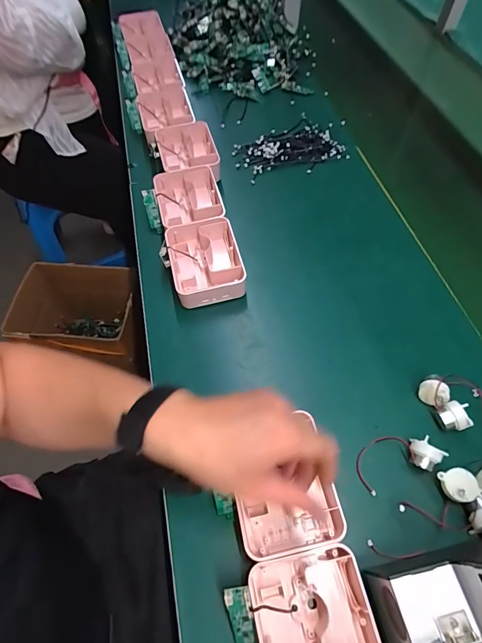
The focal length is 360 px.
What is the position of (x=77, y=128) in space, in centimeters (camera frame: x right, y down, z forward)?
(-44.8, -52.7, 99.4)

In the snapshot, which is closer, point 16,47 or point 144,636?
point 144,636

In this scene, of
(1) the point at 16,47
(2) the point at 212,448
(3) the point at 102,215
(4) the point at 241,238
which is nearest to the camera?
(2) the point at 212,448

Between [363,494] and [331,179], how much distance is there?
0.501 m

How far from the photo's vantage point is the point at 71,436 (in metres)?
0.336

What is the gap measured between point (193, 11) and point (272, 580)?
1.099 metres

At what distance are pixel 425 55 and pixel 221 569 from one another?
4.235 feet

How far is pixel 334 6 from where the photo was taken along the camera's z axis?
2.737 ft

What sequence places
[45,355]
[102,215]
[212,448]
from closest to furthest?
[212,448] < [45,355] < [102,215]

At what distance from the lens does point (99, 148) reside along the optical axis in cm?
97.9

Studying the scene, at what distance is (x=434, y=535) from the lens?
365mm

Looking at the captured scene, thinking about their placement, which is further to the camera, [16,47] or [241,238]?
[16,47]

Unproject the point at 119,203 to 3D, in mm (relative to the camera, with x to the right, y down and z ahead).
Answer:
(-323, -314, 968)

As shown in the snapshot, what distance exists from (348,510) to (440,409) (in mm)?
159

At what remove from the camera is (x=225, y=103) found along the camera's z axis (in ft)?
2.546

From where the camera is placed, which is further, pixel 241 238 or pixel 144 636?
pixel 241 238

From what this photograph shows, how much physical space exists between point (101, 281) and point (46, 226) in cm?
23.0

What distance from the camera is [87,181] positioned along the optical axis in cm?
92.6

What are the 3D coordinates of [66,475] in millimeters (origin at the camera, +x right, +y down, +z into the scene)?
(-257, 226, 535)

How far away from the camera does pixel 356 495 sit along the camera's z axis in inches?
15.56

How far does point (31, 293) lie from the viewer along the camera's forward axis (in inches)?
45.60

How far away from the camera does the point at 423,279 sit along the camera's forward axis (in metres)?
0.531

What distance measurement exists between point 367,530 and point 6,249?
170.8cm
